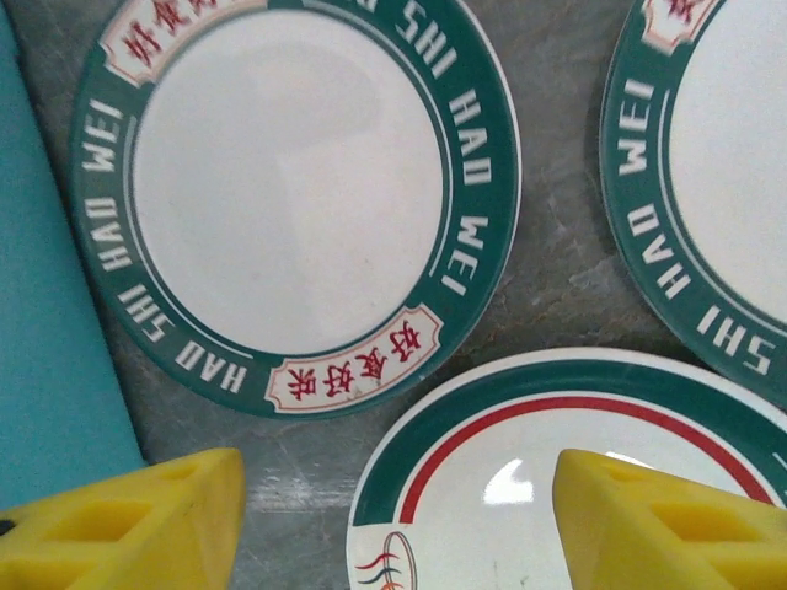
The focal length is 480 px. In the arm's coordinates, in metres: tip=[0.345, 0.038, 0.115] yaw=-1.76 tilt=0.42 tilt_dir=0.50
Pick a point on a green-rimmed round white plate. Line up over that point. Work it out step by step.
Green-rimmed round white plate: at (692, 125)
Spot straight below the gripper: (468, 350)
Offset right in the image ≈ 0.071 m
Offset up in the image ≈ 0.080 m
Image right, in the arm's axes = (cos(yaw), sin(yaw)) = (cos(-1.76), sin(-1.76)) = (-0.188, -0.982)
Image up, in the arm's axes = (-sin(yaw), cos(yaw)) = (0.982, -0.188)
Move = offset right * image right + offset up * image up = 0.071 * (-0.188, -0.982) + 0.080 * (0.982, -0.188) = (0.065, -0.085) m
Goal = tip + move = (0.345, 0.038) + (0.065, -0.085) = (0.410, -0.047) m
Distance to move = sqrt(0.065^2 + (-0.085)^2) = 0.107 m
Lined up to begin with (within 0.02 m)? 0.107 >= 0.02, so no
